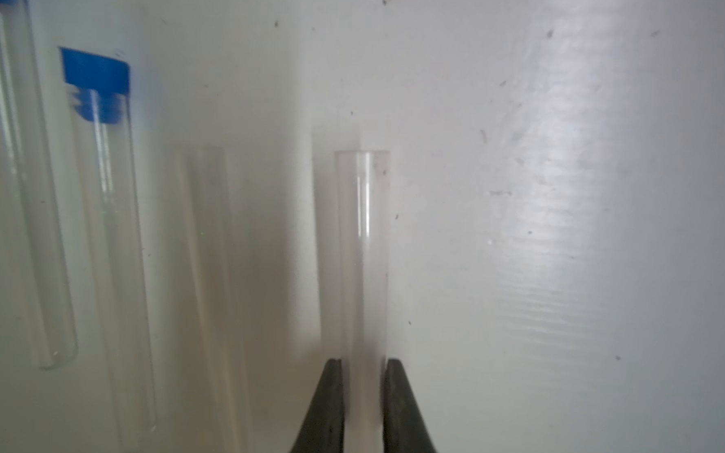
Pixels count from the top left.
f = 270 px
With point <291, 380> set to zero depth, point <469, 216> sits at -1 inch.
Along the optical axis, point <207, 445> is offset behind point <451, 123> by 2 inches.
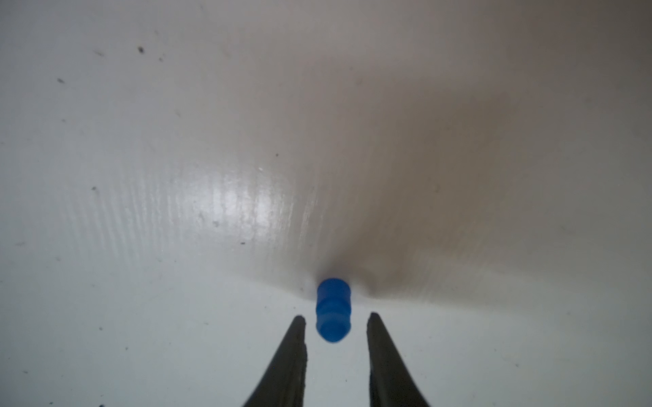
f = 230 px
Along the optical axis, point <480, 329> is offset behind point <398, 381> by 2 inches.
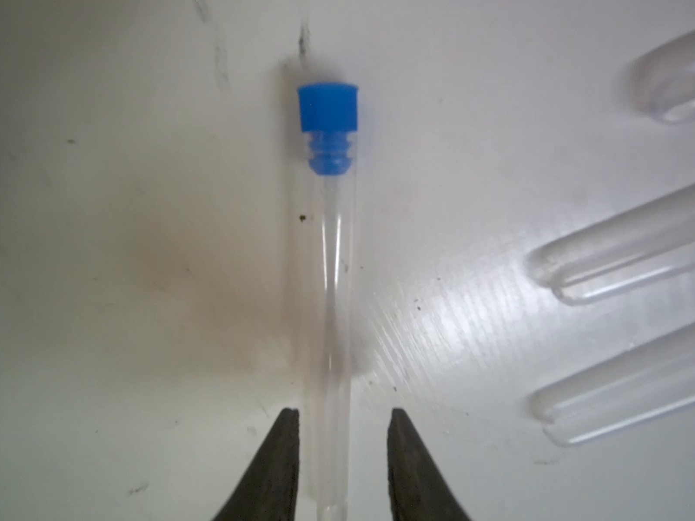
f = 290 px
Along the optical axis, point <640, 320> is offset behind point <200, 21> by 1 inch.
